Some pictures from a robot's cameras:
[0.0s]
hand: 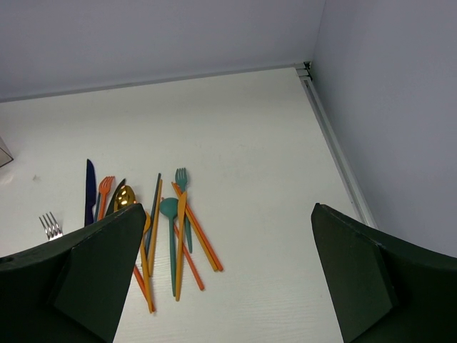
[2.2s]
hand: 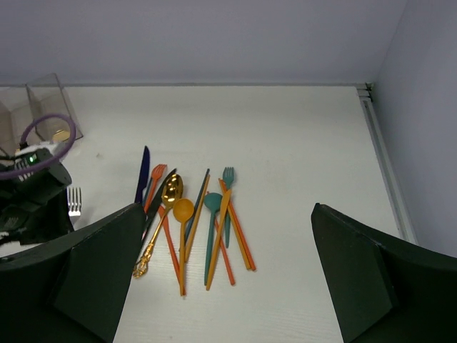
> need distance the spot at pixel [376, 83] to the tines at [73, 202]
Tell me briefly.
roughly 77.6 cm
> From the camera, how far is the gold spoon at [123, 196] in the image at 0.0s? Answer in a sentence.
Its depth is about 50.7 cm.
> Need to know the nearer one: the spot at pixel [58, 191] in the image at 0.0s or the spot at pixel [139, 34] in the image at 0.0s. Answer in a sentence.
The spot at pixel [58, 191] in the image at 0.0s is closer.
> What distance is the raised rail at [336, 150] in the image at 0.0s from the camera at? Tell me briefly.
Around 59.3 cm.
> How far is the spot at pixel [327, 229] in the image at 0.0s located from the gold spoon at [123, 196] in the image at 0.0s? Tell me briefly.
44.8 cm
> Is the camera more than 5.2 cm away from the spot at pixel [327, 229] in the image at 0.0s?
yes
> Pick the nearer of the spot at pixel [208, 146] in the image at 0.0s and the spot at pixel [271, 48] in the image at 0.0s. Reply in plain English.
Should be the spot at pixel [208, 146] in the image at 0.0s.
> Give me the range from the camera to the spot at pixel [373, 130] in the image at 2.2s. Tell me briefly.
65.1 cm or so.
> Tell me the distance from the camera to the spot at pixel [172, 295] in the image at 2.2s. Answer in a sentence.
The depth is 44.8 cm.
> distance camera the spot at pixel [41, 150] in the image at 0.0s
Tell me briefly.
Close to 61.6 cm.
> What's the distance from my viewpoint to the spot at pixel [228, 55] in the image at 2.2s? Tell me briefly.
Somewhere near 72.7 cm.
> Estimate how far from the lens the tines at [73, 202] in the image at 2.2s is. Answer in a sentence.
The camera is 56.8 cm from the tines at [73, 202] in the image at 2.2s.
